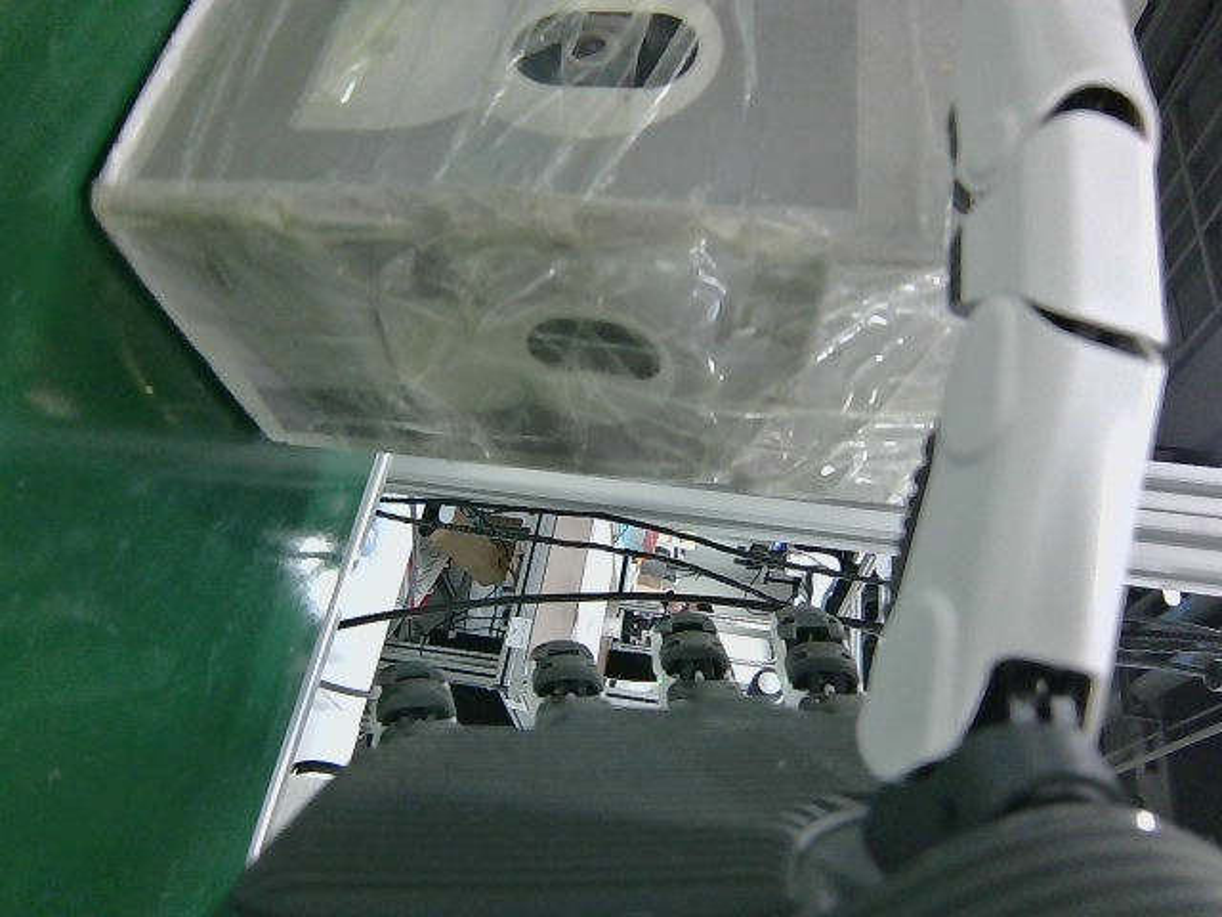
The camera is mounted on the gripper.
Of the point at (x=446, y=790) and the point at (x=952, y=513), the point at (x=952, y=513) is higher.
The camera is 10.6 centimetres above the table.
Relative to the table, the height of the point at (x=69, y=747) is 0.0 centimetres.
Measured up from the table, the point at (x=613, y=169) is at 9.1 centimetres.
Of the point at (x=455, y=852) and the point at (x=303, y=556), the point at (x=303, y=556) is lower.
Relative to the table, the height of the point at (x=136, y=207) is 1.8 centimetres.
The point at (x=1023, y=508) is 13.5 centimetres above the table.
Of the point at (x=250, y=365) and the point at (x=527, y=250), the point at (x=527, y=250) is higher.
